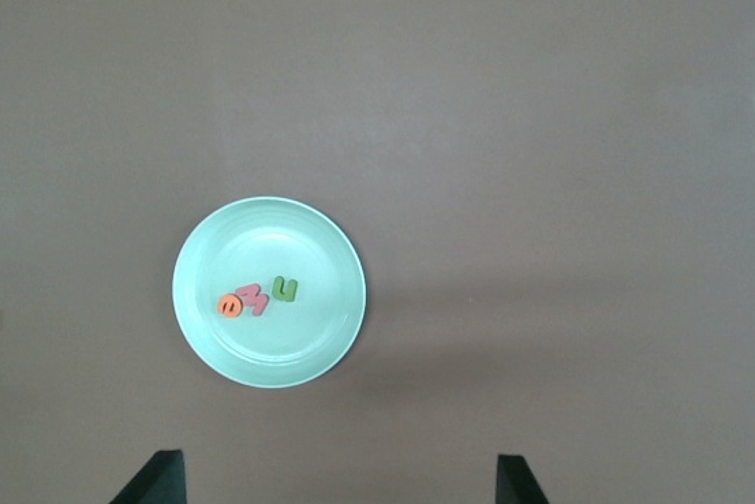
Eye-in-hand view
The remaining forward travel before the fingers are even with the glossy mint green plate @ 269,276 is 39.9cm.
From the hand camera's perspective, the glossy mint green plate @ 269,276 is offset from the gripper centerline by 1.0cm up.
The arm's lateral step to align the jaws with the glossy mint green plate @ 269,276 is 10.2cm to the left.
